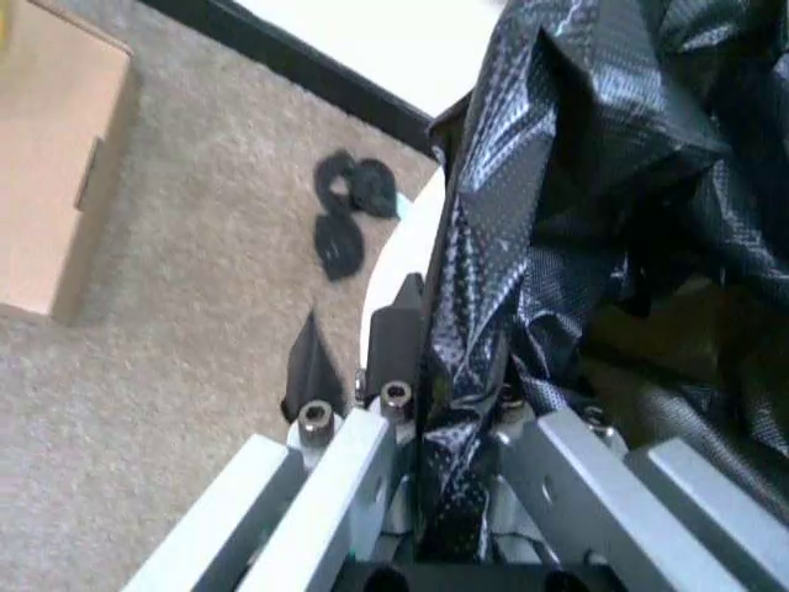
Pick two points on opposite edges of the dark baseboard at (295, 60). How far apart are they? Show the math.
True span: about 4.1 cm
Opposite edges: (287, 77), (305, 44)
Span in the image = sqrt((305 - 287)^2 + (77 - 44)^2) = 38 px
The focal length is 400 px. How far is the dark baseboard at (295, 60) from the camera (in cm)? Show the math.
Depth = focal length * true span / span in the image = 400 * 4.1 / 38 = 43.2 cm
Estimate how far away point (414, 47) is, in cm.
42.7
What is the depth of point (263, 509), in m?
0.072
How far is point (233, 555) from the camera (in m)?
0.065
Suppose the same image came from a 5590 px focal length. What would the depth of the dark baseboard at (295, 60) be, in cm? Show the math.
Depth = focal length * true span / span in the image = 5590 * 4.1 / 38 = 603.1 cm
